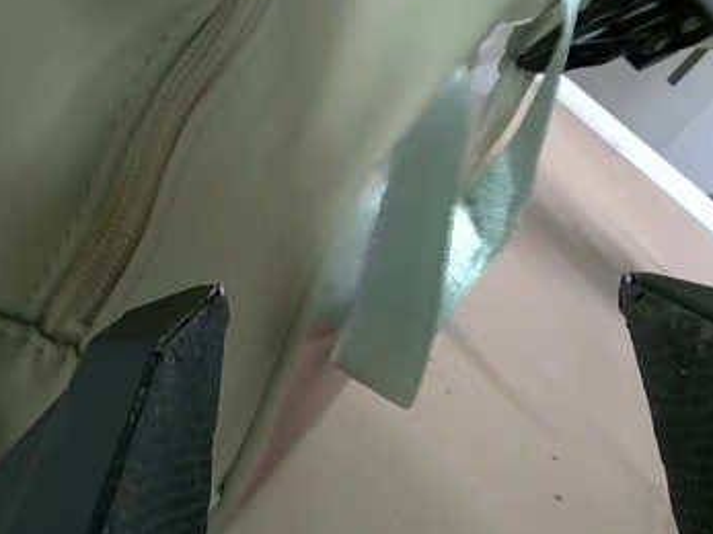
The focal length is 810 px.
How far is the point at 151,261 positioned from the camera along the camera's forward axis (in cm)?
13.3

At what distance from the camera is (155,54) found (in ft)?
0.43

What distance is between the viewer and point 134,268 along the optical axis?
0.13 m

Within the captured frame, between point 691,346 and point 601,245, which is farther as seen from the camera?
point 601,245

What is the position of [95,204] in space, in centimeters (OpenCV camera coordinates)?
(-4.3, -1.0, 13.4)

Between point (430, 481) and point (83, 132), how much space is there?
0.603ft

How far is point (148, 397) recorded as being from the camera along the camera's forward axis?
0.231 ft

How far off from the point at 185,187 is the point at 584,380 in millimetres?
293

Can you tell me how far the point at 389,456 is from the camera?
10.64 inches

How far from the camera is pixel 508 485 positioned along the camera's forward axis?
0.969 ft

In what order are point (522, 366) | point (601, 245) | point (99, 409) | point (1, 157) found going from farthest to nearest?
point (601, 245)
point (522, 366)
point (1, 157)
point (99, 409)

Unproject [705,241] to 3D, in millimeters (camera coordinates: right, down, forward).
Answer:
(283, -21, 653)

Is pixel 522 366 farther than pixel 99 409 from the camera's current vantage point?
Yes

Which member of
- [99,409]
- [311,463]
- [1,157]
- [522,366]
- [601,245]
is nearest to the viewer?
[99,409]

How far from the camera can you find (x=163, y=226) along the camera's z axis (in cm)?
13.2

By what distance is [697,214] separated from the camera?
69.4 centimetres

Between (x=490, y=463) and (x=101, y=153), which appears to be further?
(x=490, y=463)

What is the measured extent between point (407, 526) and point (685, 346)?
18.3 centimetres

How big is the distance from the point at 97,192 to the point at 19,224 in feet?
0.04

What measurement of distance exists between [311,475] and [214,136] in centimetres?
14.4

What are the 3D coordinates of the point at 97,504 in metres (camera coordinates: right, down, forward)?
(-0.019, 0.018, 0.060)

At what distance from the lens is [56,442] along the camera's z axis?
0.219ft
